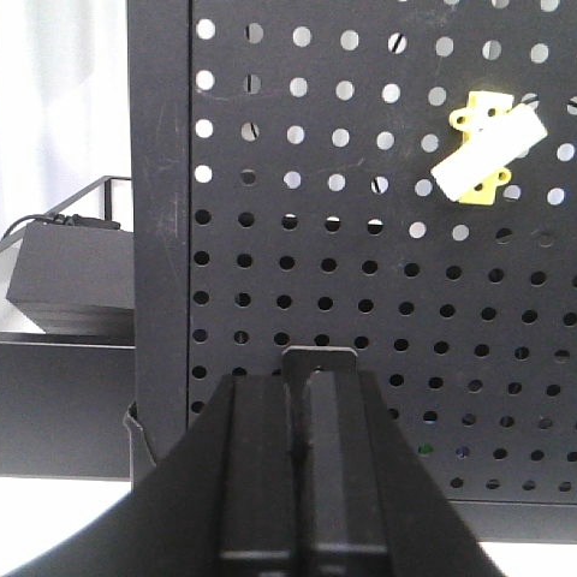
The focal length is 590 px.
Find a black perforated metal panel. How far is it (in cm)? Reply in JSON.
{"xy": [159, 180], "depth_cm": 20.8}
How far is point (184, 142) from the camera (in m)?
0.204
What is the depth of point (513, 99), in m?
0.201
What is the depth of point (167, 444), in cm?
24.3
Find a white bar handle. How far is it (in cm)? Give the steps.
Location: (487, 152)
Edges: (440, 185), (535, 114)
Apparent size = √((535 − 440)² + (185 − 114)²) = 119 px
Real size ≈ 3.7 cm
Distance = focal length × real size / apparent size = 590 × 3.7 / 119 = 18.3 cm
